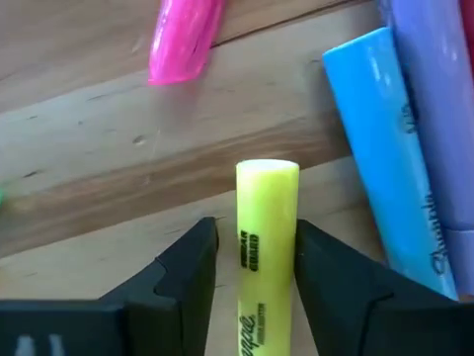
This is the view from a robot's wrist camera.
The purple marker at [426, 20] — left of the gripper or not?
No.
